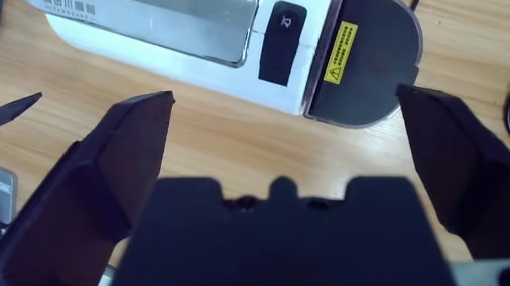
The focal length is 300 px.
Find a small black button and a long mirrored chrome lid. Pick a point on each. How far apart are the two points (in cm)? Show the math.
Small black button: at (281, 38), depth ~ 17.6 cm
Long mirrored chrome lid: at (187, 12), depth ~ 18.5 cm
Gap across the image ~ 6.1 cm
Depth gap = 18.5 - 17.6 = 0.9 cm
Distance = sqrt(gap across the image**2 + depth gap**2) = sqrt(6.1**2 + 0.9**2) = 6.2 cm
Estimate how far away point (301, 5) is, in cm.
17.3
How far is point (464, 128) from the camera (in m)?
0.083
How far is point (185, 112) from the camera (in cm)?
43.6
